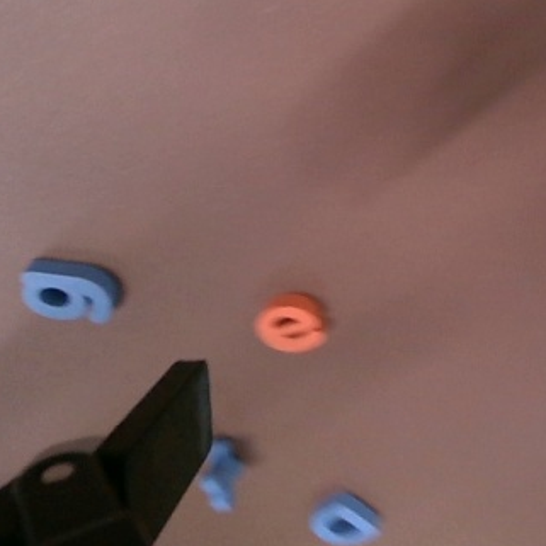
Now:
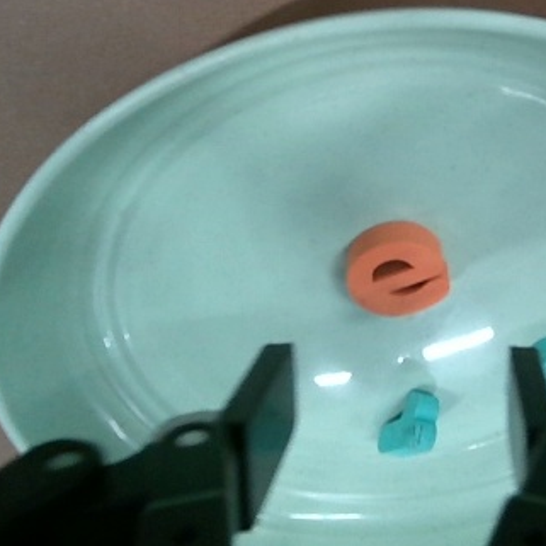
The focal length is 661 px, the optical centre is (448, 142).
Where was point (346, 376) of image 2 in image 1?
out of view
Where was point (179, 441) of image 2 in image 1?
on the gripper
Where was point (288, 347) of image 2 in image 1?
on the gripper
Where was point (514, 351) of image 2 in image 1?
on the gripper
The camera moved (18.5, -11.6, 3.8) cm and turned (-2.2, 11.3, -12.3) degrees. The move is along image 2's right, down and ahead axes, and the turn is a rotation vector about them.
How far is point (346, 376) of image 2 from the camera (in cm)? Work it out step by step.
Same point in image 1: out of view, so can't triangulate
Estimated depth ≈ 19.1 cm
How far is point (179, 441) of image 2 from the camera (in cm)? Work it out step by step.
Same point in image 1: it moves with the camera, so can't triangulate
Estimated depth ≈ 11.3 cm
